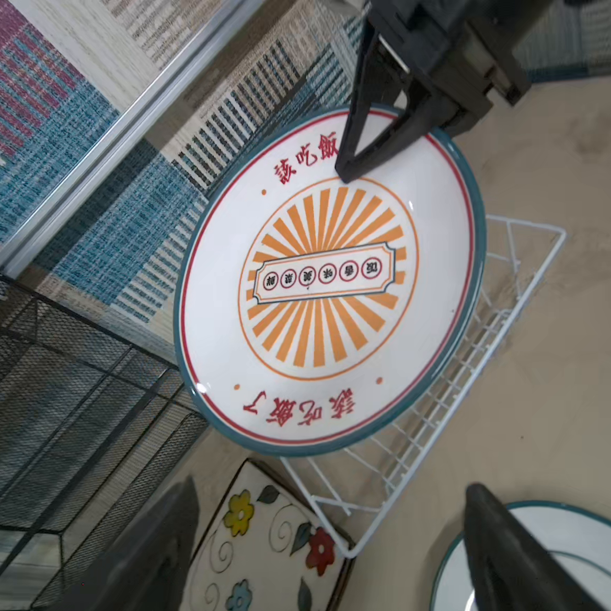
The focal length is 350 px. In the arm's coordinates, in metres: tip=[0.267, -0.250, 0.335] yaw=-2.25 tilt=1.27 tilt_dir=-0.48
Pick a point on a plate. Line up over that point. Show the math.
Plate: at (328, 286)
Going straight down, the gripper lands at: (538, 602)
Error right in the picture ≈ -0.023 m
Error up in the picture ≈ 0.119 m
Picture right, in the arm's axes = (cos(yaw), sin(yaw)) = (cos(-2.25), sin(-2.25)) = (-0.628, -0.778)
Picture up, in the arm's axes = (-sin(yaw), cos(yaw)) = (0.778, -0.628)
Move = error right × picture right + error up × picture up = -0.023 × (-0.628, -0.778) + 0.119 × (0.778, -0.628) = (0.107, -0.057) m
New position = tip + move = (0.267, -0.250) + (0.107, -0.057) = (0.374, -0.307) m
Length of the move = √(0.107² + (-0.057)²) = 0.121 m
Lined up before the move (within 0.02 m)? 0.121 ≥ 0.02, so no
